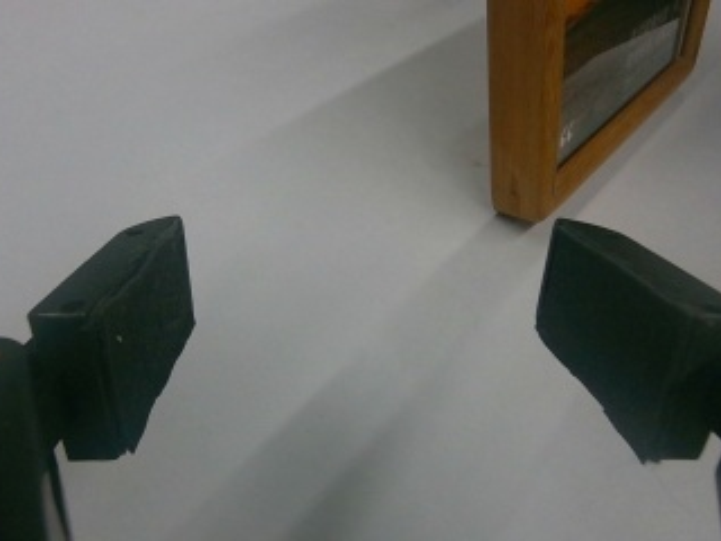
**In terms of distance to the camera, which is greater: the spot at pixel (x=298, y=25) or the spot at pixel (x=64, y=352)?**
the spot at pixel (x=298, y=25)

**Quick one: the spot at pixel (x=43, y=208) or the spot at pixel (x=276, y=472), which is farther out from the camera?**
the spot at pixel (x=43, y=208)

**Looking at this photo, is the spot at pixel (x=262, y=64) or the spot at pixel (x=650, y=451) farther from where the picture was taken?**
the spot at pixel (x=262, y=64)

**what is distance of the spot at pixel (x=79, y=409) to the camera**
approximately 0.070 metres

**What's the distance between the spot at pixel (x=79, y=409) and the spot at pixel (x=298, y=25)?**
approximately 0.250 metres

